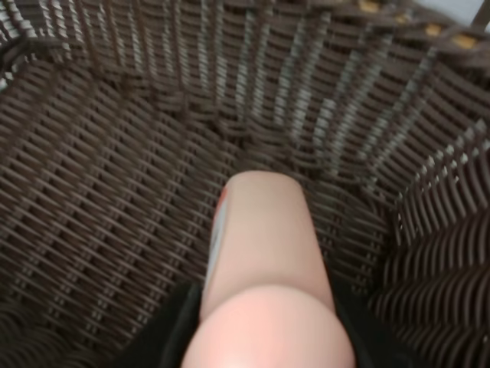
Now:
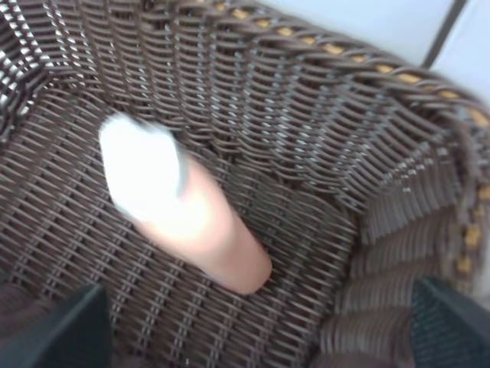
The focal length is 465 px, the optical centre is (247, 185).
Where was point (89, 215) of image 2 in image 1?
[71, 205]
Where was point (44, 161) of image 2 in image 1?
[22, 142]
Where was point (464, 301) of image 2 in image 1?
on the gripper
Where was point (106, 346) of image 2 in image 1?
on the gripper
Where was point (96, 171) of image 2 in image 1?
[81, 154]
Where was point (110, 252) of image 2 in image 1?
[95, 249]
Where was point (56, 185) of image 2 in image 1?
[35, 170]
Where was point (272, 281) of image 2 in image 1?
hidden
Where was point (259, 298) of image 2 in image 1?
hidden
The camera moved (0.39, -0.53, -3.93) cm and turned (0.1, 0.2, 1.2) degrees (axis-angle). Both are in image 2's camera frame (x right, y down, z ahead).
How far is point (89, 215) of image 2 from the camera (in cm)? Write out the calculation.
Same point in image 1: (71, 205)
Lens distortion: small
With the camera's turn undone = (71, 205) rotated by (-0.1, -0.2, -1.2) degrees = (70, 210)
Parallax in x = 70 − 89 = -19 px
Pixels from centre = 70 − 247 = -177 px
Depth = (focal length × move right − pixels from centre × move ahead) / parallax = (465 × 0.39 − (-177) × (-3.93)) / (-19) = (181.35 − 695.61) / (-19) = -514.26 / (-19) = 27.1 cm
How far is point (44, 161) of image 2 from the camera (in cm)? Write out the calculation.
Same point in image 1: (22, 142)
Lens distortion: small
With the camera's turn undone = (22, 142) rotated by (-0.1, -0.2, -1.2) degrees = (19, 147)
Parallax in x = 19 − 44 = -25 px
Pixels from centre = 19 − 247 = -228 px
Depth = (focal length × move right − pixels from centre × move ahead) / parallax = (465 × 0.39 − (-228) × (-3.93)) / (-25) = (181.35 − 896.04) / (-25) = -714.69 / (-25) = 28.6 cm
